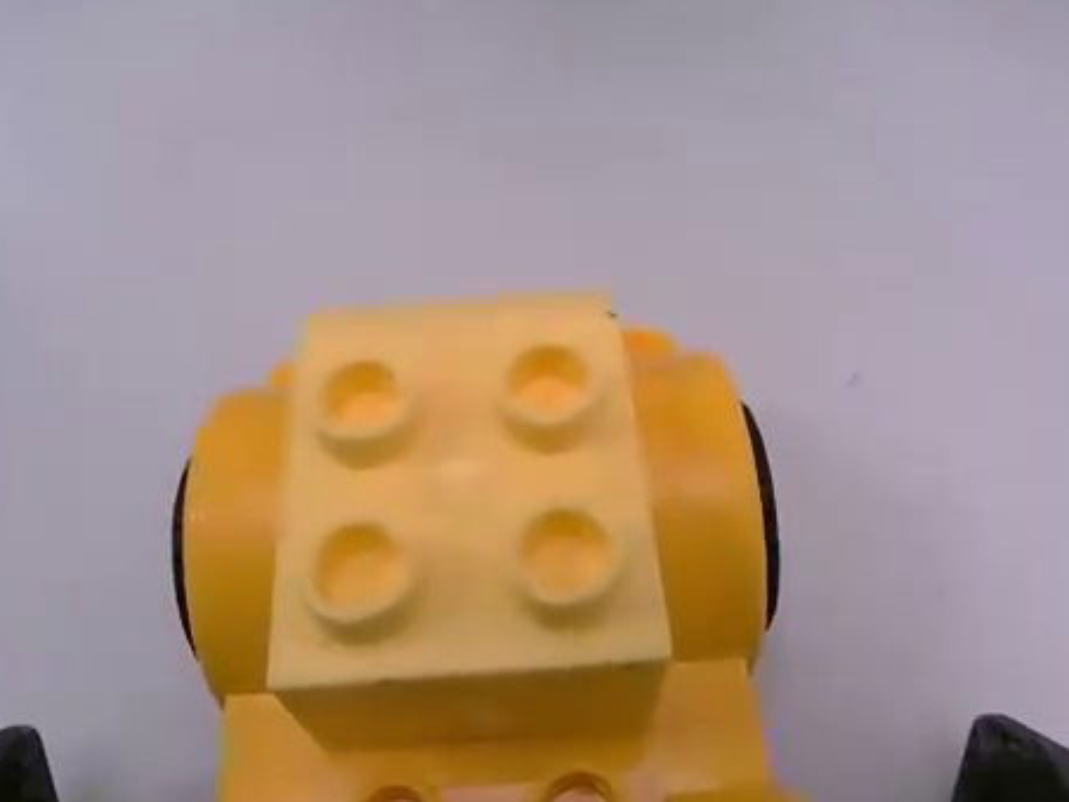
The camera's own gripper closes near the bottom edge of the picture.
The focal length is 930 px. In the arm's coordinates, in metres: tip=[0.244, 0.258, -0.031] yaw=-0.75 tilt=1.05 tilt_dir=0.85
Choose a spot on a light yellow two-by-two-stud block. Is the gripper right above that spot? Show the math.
Light yellow two-by-two-stud block: at (463, 487)
Where the gripper would land: (507, 777)
Gap right in the image ≈ -0.001 m
Gap up in the image ≈ 0.017 m
Image right, in the arm's axes = (cos(yaw), sin(yaw)) = (cos(-0.75), sin(-0.75)) = (0.732, -0.682)
Image up, in the arm's axes = (-sin(yaw), cos(yaw)) = (0.682, 0.732)
Move = gap right × image right + gap up × image up = -0.001 × (0.732, -0.682) + 0.017 × (0.682, 0.732) = (0.011, 0.013) m
New position = tip + move = (0.244, 0.258) + (0.011, 0.013) = (0.255, 0.271) m
Distance to move = √(0.011² + 0.013²) = 0.017 m
Lined up (within 0.02 m)? 0.017 < 0.02, so yes
